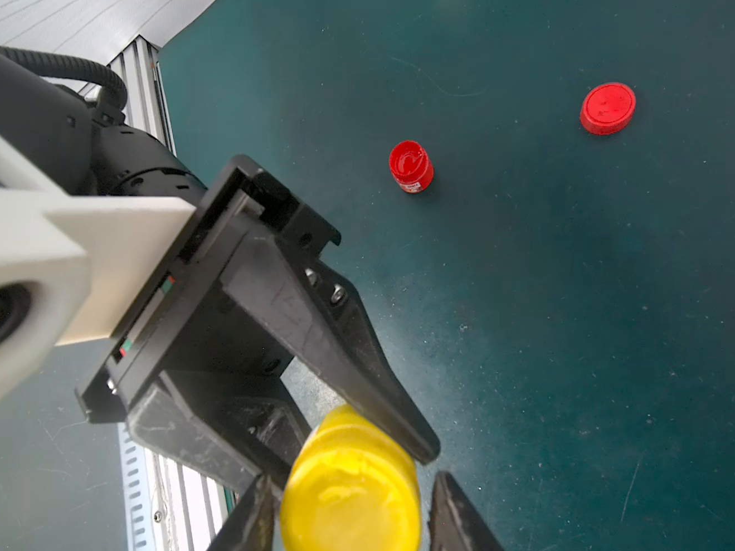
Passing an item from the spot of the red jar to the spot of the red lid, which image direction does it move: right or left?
right
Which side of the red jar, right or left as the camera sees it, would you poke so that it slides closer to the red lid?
left
